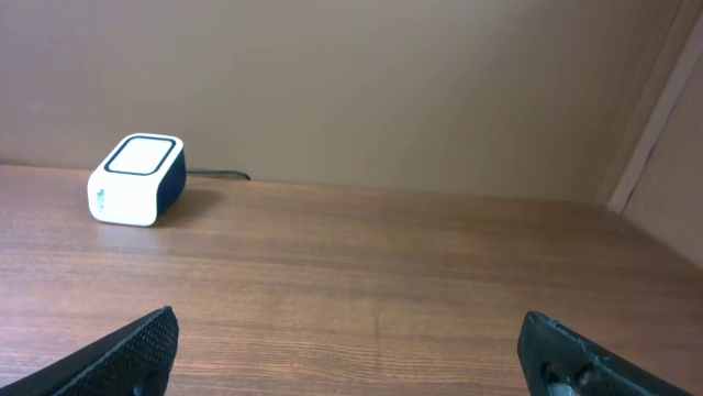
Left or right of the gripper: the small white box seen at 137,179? Left
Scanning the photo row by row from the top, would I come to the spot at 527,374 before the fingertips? No
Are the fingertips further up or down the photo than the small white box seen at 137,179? Down
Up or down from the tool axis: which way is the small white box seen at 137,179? Down
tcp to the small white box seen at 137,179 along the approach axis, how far Roughly 34.4 centimeters
